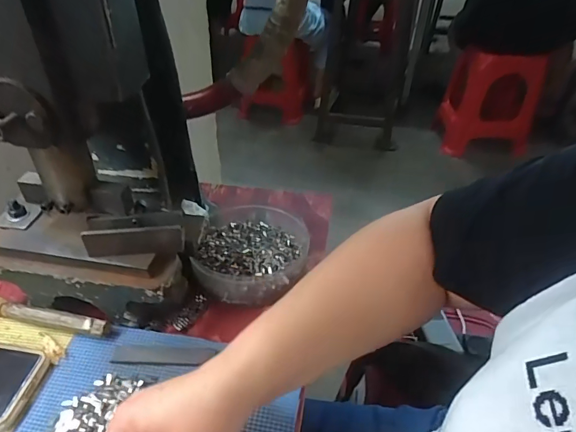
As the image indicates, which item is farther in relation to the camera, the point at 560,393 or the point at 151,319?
the point at 151,319

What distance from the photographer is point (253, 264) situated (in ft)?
1.55

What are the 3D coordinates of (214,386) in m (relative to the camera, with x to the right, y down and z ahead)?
(-0.046, 0.106, 0.250)

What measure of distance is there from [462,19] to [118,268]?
2626mm

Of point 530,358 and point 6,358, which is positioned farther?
point 6,358

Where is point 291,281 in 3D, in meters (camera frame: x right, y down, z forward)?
(0.002, 0.071, 0.454)

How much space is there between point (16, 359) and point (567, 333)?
424 mm

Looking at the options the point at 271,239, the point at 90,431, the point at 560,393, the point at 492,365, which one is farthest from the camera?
the point at 271,239

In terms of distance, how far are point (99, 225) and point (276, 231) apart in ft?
0.71

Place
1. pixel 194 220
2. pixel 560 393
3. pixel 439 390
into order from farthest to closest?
pixel 439 390
pixel 194 220
pixel 560 393

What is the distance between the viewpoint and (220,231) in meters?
0.53

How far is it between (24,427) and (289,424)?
0.23m

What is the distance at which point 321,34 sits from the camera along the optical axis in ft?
8.74

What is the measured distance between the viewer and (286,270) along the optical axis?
461 millimetres

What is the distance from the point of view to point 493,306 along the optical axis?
1.143 feet

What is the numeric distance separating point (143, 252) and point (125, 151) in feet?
0.44

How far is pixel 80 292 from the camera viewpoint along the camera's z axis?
0.39 metres

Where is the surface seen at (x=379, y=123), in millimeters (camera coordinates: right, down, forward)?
(487, -496, 2463)

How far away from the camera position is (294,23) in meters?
0.49

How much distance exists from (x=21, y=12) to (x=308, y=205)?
41.2 centimetres

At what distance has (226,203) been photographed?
0.64 metres

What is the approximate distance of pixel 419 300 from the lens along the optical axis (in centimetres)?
34.6

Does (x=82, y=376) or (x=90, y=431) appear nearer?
(x=90, y=431)
